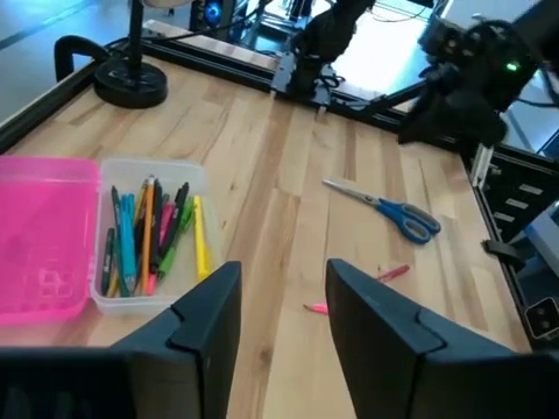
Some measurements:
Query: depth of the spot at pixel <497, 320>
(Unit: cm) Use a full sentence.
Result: In this image, the depth of the spot at pixel <497, 320> is roughly 50.6 cm.
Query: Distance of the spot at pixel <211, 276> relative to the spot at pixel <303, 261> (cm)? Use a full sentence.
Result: Taking depth into account, the spot at pixel <303, 261> and the spot at pixel <211, 276> are 39.8 cm apart.
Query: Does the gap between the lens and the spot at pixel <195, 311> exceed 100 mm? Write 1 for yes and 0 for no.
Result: 0
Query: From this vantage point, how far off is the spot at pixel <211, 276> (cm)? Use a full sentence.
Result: The distance between the lens and the spot at pixel <211, 276> is 9.3 cm.
